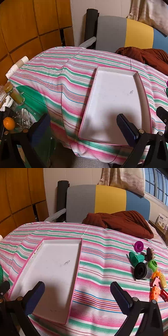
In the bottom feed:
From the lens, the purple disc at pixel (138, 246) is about 12.6 in away.
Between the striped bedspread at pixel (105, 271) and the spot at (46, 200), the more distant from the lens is the spot at (46, 200).
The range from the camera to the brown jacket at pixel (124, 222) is 18.0 in.
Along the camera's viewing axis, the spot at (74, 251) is 12.0 in out.
